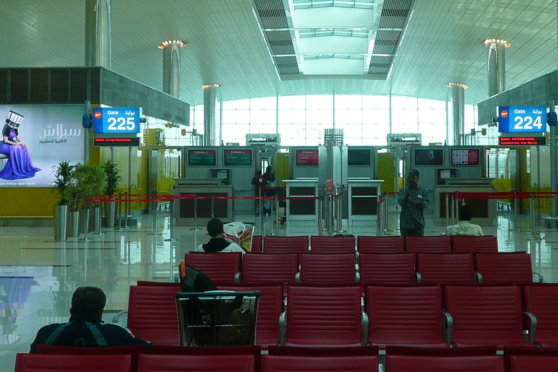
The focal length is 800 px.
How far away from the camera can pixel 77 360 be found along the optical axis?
397 cm

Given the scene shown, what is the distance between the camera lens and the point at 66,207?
1799 centimetres

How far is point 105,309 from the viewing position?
9292 mm

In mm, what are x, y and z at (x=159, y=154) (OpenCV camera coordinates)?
(-4135, -1114, 28152)

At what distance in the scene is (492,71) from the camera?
1532 inches

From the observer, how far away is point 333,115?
205ft

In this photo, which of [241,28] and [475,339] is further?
[241,28]

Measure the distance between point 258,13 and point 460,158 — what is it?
14.8 meters

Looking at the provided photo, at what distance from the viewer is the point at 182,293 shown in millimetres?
5227

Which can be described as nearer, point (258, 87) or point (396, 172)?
point (396, 172)

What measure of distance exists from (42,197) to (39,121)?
2.08 meters

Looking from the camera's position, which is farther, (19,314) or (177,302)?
(19,314)

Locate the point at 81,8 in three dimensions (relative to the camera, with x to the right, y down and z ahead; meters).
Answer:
(-7.58, -6.82, 30.71)

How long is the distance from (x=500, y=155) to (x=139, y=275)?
1990 cm

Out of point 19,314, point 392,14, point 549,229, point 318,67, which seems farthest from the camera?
point 318,67

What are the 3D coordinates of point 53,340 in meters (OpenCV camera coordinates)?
(-1.22, 0.83, 4.53)

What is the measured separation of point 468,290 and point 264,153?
17830 mm

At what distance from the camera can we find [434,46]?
134 feet

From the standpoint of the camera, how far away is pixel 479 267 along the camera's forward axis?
25.7ft

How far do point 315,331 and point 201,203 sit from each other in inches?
653

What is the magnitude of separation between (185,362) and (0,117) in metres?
19.6

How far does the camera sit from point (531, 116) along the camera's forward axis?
2045 cm

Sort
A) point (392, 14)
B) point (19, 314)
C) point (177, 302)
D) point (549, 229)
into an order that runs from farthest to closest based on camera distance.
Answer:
point (392, 14)
point (549, 229)
point (19, 314)
point (177, 302)
